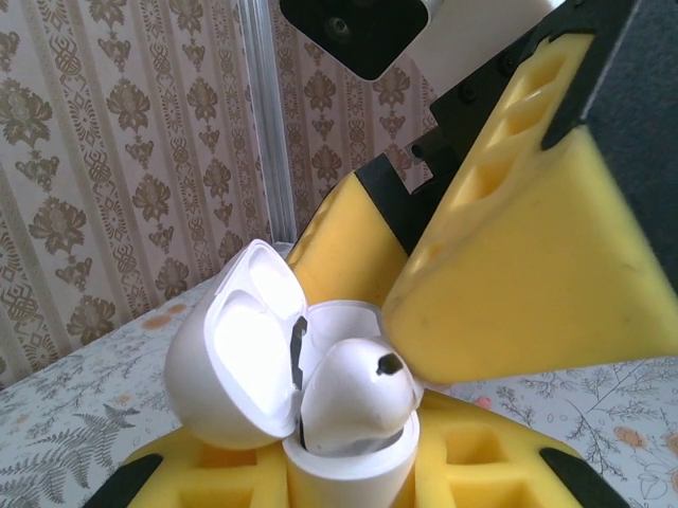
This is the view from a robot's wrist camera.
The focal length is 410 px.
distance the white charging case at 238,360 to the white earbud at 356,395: 1.7 centimetres.
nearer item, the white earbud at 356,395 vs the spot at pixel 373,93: The white earbud at 356,395.
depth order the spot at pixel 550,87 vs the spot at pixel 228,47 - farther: The spot at pixel 228,47.
